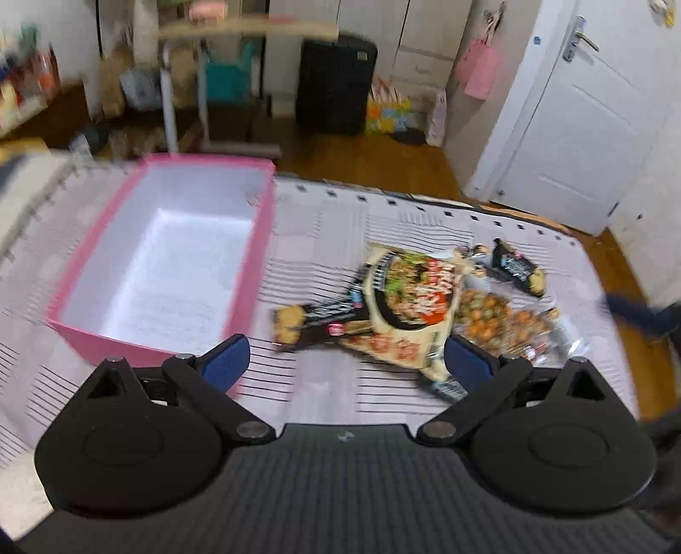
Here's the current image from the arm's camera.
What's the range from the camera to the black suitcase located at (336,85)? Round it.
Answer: Approximately 138 centimeters.
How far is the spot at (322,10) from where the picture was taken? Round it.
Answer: Approximately 122 centimeters.
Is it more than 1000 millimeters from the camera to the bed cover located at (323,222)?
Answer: No.
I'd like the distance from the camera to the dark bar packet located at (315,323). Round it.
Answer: Approximately 36 centimeters.
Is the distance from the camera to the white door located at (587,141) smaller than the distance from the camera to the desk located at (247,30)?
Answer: No.
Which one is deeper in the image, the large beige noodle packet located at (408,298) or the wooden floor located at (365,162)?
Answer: The wooden floor.
